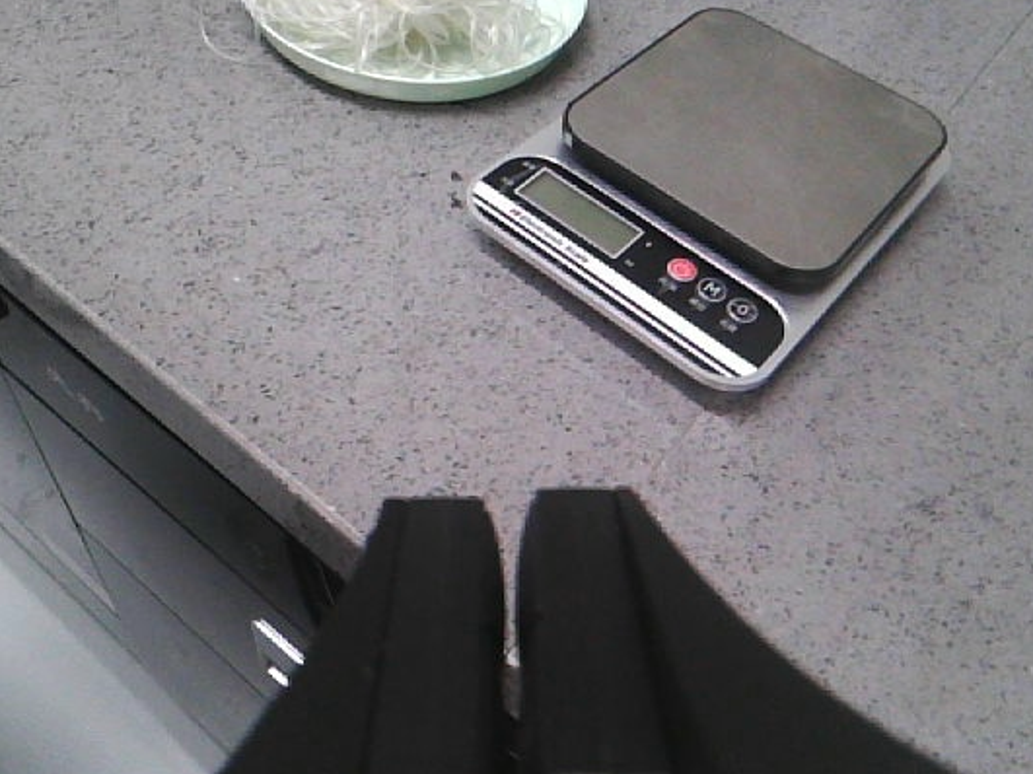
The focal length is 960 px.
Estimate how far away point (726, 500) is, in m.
0.346
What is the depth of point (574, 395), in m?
0.369
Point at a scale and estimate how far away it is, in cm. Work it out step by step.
Position in the image: (716, 189)
Opposite edges: (602, 80), (843, 289)
Apparent span = √((843 − 602)² + (289 − 80)²) = 319 px
Physical span ≈ 14.1 cm
Depth = focal length × physical span ÷ apparent span = 960 × 14.1 ÷ 319 = 42.4 cm
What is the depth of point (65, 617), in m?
1.092
